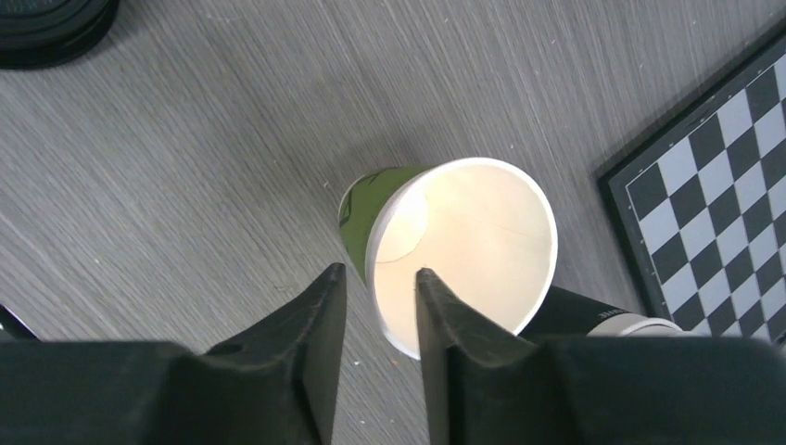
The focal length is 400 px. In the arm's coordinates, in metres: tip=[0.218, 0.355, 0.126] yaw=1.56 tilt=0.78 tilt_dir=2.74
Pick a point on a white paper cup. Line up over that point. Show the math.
White paper cup: at (489, 229)
Going straight down, the gripper lands at: (376, 273)
Offset right in the picture ≈ 0.068 m
Offset up in the picture ≈ 0.008 m
Picture right, in the arm's axes = (cos(yaw), sin(yaw)) = (cos(1.56), sin(1.56)) = (0.011, 1.000)
Picture up, in the arm's axes = (-sin(yaw), cos(yaw)) = (-1.000, 0.011)
Move = offset right × picture right + offset up × picture up = 0.068 × (0.011, 1.000) + 0.008 × (-1.000, 0.011) = (-0.007, 0.068) m
Goal = tip + move = (0.218, 0.355) + (-0.007, 0.068) = (0.211, 0.423) m
Distance to move = √((-0.007)² + 0.068²) = 0.068 m
Lined up before moving (within 0.02 m)? 0.068 ≥ 0.02, so no
